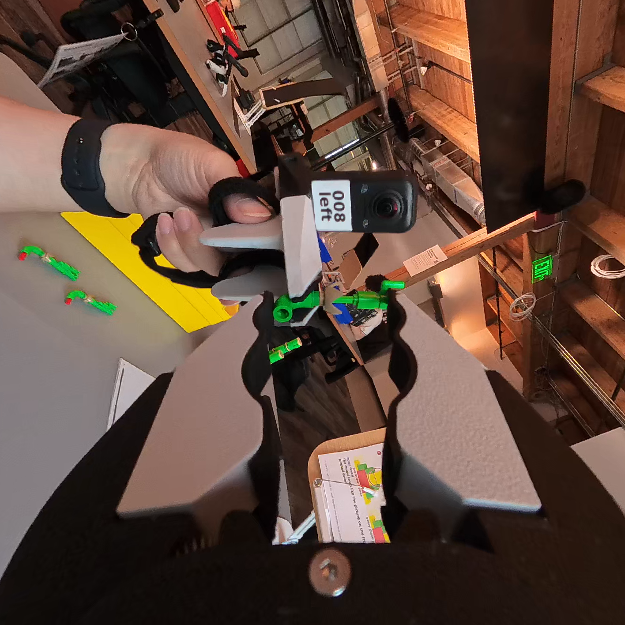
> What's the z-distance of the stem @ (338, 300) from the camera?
16.5 cm
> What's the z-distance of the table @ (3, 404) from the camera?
33.9 cm
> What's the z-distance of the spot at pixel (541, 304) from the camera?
461.3 cm
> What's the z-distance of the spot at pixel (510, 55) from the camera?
257.1 cm
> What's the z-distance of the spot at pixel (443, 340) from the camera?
10.0 cm
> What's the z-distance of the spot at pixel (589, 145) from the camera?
313.0 cm
